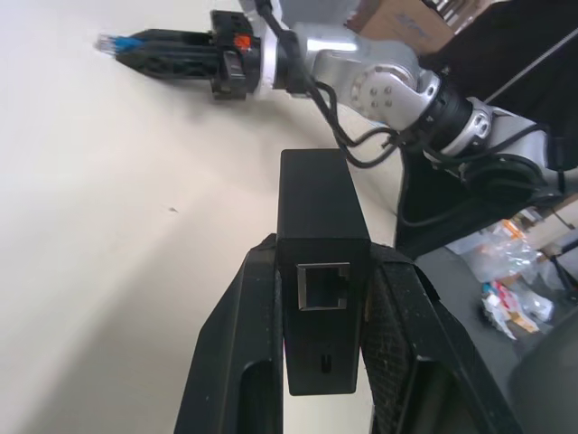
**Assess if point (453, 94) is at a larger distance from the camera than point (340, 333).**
Yep

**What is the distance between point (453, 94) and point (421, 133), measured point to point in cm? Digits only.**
4.1

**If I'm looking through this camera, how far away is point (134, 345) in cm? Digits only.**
16.8

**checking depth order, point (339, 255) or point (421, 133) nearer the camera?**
point (339, 255)

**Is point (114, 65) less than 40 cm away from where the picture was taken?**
Yep

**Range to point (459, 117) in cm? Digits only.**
30.8

